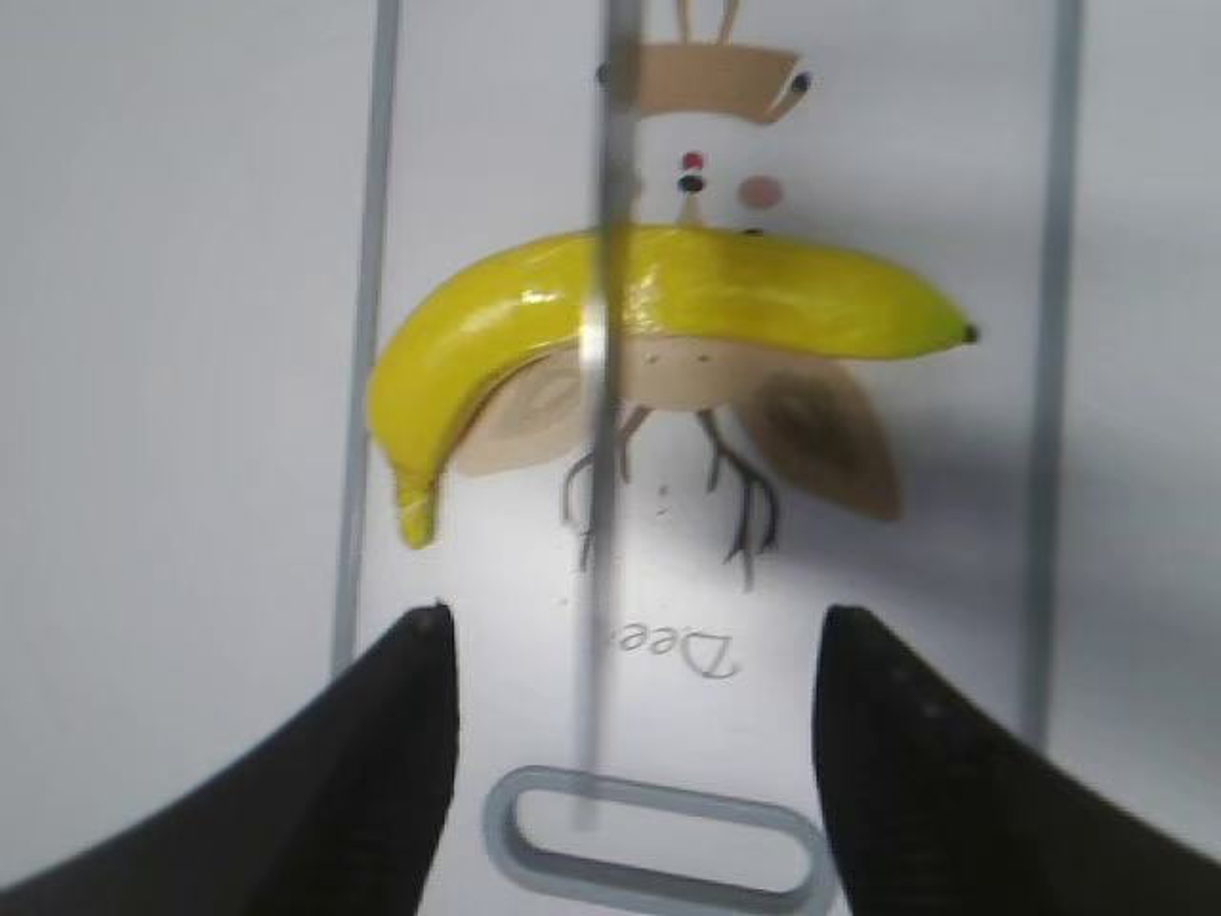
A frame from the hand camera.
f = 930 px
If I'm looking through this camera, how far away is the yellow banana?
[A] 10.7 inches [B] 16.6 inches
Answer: A
